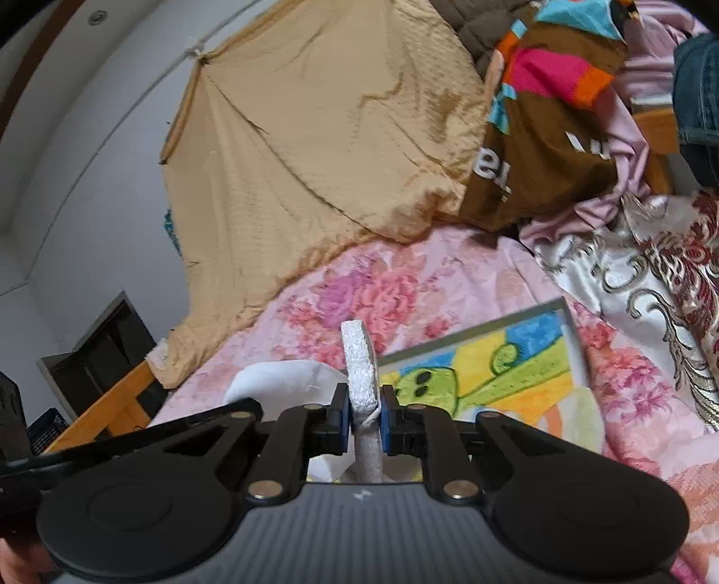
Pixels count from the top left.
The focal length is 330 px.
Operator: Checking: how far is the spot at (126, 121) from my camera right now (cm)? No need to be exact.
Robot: About 110 cm.
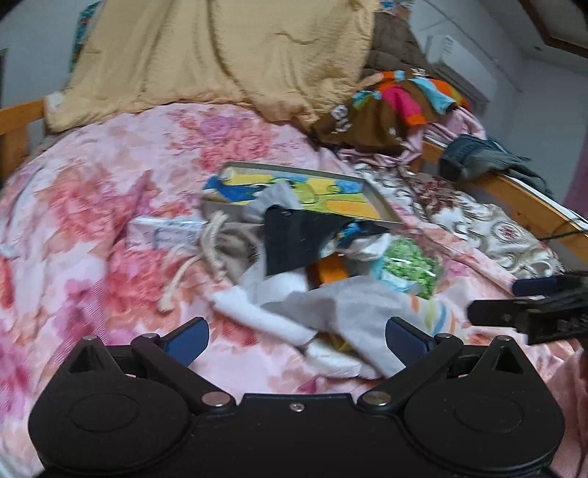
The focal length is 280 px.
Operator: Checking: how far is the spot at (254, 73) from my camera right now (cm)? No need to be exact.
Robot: About 87 cm.
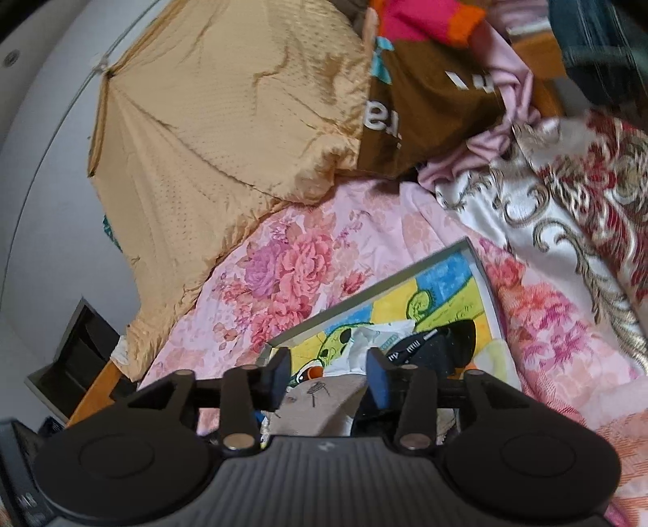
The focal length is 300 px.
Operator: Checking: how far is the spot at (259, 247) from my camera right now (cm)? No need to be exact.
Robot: About 69 cm.
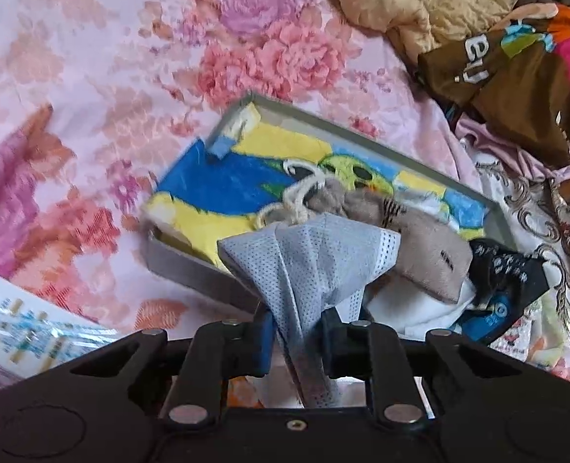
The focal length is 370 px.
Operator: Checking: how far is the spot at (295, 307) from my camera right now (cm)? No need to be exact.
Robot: About 12 cm.
